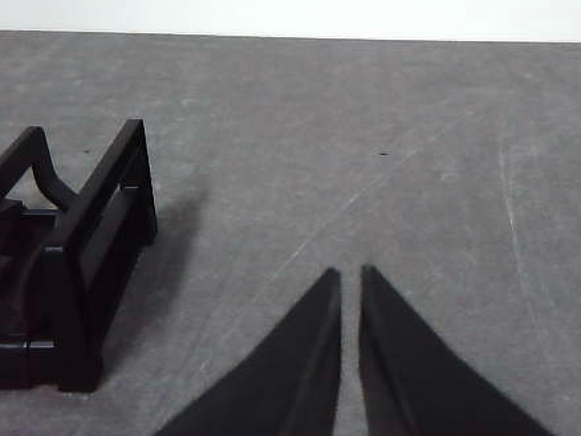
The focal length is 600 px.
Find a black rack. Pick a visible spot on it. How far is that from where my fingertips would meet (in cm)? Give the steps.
Where the fingertips would meet: at (353, 287), depth: about 12.3 cm
Black rack: at (17, 285), depth: about 29.6 cm
Forward = object depth - fingertip depth = 29.6 - 12.3 = 17.3 cm
Right of the fingertips: about -16.4 cm
Down from the fingertips: about 4.0 cm
Total distance = sqrt(forward^2 + right^2 + down^2) = sqrt(17.3^2 + (-16.4)^2 + 4.0^2) = 24.2 cm
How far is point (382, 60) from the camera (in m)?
0.663
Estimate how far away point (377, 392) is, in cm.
9.7
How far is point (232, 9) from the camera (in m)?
0.698
